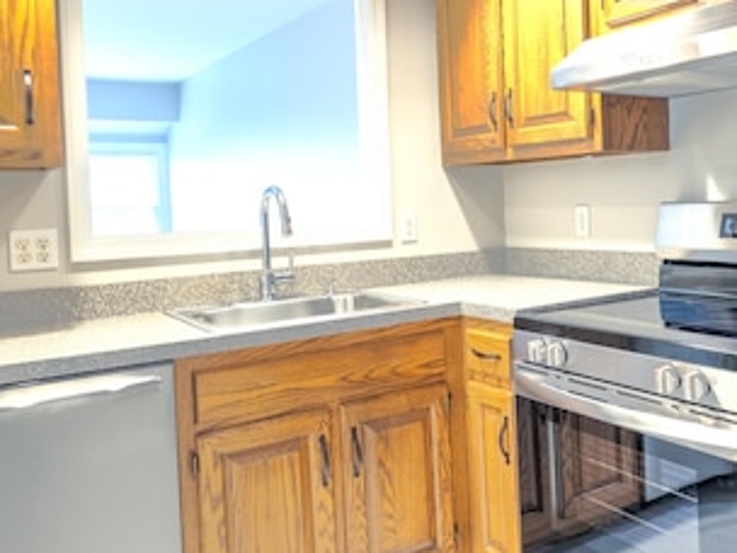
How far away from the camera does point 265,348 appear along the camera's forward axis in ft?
7.34

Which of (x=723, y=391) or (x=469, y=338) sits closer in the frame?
(x=723, y=391)

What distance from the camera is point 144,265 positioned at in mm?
2724

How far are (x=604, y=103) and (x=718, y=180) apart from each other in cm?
40

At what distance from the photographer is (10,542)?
1950mm

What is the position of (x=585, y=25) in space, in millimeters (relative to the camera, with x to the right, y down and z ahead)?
(617, -711, 2402)

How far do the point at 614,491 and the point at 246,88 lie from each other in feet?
16.4

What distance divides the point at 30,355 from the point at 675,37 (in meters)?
1.61

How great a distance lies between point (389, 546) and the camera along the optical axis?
2.43 meters

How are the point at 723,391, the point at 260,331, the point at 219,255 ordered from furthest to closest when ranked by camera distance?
the point at 219,255 → the point at 260,331 → the point at 723,391

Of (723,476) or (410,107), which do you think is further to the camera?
(410,107)

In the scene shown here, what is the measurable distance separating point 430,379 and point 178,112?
19.6ft

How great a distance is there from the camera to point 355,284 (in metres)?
3.00

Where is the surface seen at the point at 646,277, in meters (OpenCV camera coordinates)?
(0.87, 0.00, 2.59)

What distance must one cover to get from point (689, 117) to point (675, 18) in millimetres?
523

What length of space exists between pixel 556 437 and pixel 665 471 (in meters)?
0.39

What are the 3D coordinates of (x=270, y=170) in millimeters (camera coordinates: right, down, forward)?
(-607, -684, 5884)

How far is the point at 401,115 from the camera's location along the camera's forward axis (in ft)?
10.3

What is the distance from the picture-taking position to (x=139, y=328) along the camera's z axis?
7.82ft

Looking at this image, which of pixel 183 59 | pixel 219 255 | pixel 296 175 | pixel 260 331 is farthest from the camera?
pixel 183 59

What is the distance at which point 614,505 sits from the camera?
1.88 meters

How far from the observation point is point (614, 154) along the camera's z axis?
251 centimetres
